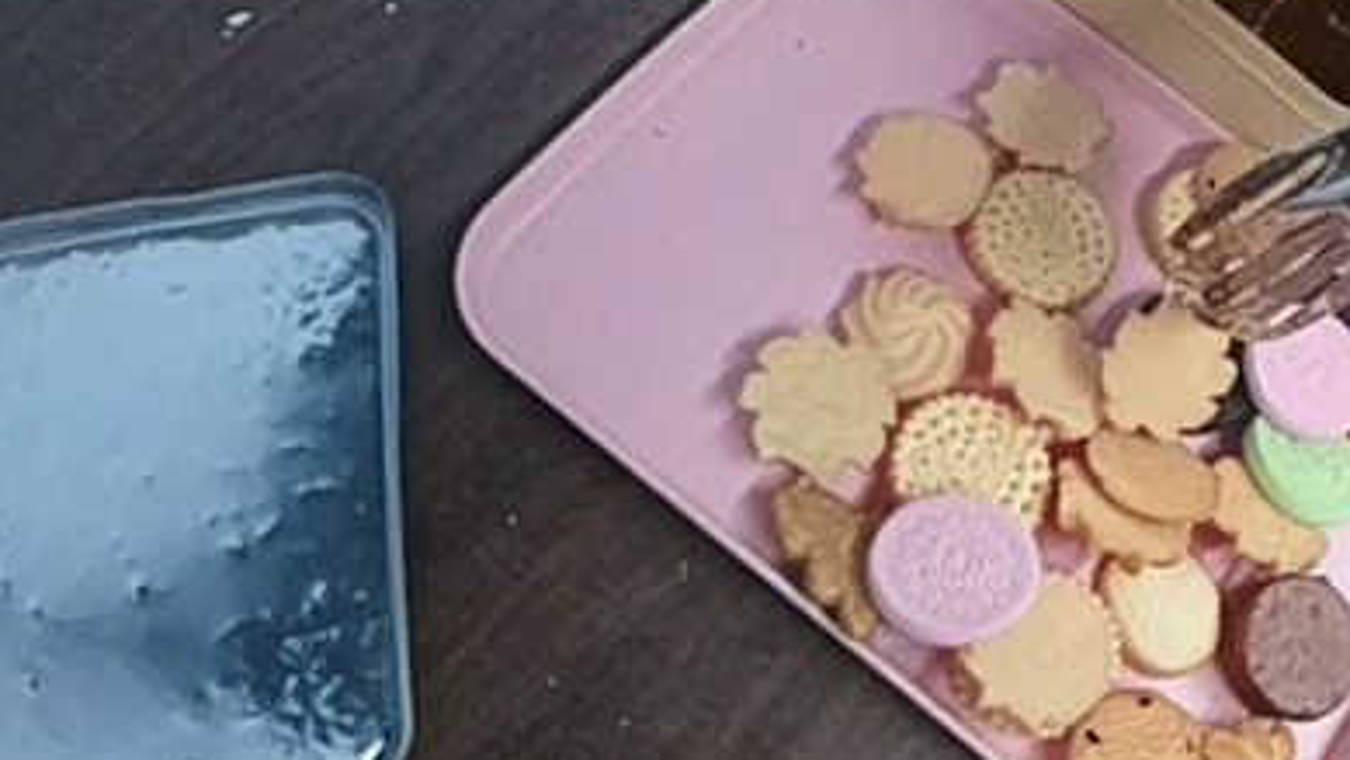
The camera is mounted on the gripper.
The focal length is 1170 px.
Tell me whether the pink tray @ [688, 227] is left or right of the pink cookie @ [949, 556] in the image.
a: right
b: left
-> b
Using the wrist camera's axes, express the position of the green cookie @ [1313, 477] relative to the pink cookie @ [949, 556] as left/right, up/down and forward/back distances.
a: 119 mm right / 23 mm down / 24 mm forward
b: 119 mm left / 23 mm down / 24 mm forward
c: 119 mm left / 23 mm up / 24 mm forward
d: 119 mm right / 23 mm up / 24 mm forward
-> d
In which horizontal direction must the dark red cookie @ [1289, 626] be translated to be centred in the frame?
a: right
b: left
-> b
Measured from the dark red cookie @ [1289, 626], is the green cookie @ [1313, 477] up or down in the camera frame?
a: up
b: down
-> a
